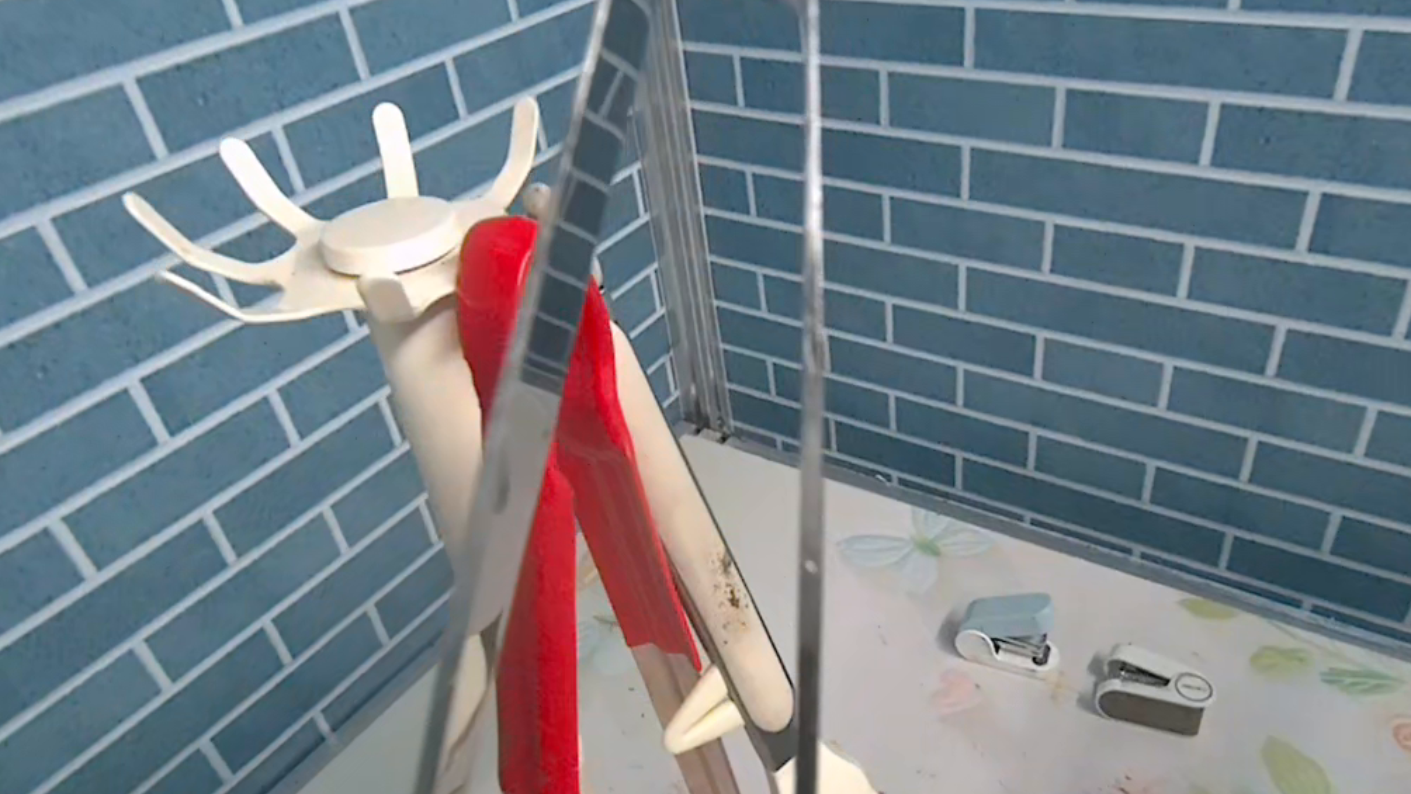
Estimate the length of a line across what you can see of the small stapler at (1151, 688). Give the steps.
Actual size ≈ 6.6 cm
Endpoints: (1098, 675), (1209, 703)
Size in the image = √((1209 − 1098)² + (703 − 675)²) = 114 px
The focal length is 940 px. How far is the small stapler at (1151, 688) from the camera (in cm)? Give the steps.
Distance = focal length × actual size ÷ size in the image = 940 × 6.6 ÷ 114 = 54.4 cm
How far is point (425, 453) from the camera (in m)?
0.214
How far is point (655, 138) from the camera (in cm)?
76.6
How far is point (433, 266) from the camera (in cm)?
19.5
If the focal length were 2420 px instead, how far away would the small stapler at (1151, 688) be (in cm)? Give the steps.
Distance = focal length × actual size ÷ size in the image = 2420 × 6.6 ÷ 114 = 140.1 cm
